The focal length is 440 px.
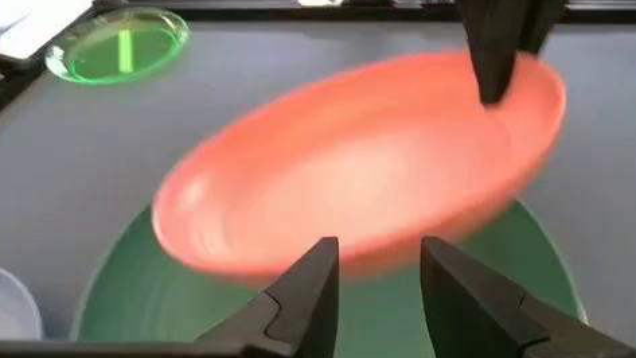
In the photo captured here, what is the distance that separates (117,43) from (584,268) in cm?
53.6

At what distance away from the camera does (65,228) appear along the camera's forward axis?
1.104 feet

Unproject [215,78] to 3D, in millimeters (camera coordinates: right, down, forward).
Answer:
(-107, -106, 464)

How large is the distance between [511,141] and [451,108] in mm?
46

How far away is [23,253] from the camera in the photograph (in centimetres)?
32.4

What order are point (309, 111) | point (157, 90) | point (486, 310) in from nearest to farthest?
point (486, 310)
point (309, 111)
point (157, 90)

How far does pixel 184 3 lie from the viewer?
58.2cm

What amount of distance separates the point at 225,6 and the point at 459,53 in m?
0.40

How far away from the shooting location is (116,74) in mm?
486

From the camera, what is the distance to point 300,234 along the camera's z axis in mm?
198

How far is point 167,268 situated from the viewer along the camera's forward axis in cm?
27.0

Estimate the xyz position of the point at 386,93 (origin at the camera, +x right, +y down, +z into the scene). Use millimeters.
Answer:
(42, -52, 262)

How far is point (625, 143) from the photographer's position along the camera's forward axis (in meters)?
0.34

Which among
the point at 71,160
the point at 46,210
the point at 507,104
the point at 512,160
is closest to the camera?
the point at 512,160

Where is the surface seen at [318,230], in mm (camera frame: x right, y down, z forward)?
(0, 23, 198)

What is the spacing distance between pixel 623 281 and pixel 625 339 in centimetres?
3.9

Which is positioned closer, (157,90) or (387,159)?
(387,159)

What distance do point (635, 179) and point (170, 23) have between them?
51.2 centimetres

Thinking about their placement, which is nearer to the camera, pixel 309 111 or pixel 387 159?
pixel 387 159

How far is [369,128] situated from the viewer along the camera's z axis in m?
0.26

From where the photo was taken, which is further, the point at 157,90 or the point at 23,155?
the point at 157,90

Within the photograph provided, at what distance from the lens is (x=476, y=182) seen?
196 millimetres

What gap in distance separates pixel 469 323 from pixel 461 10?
0.638 feet
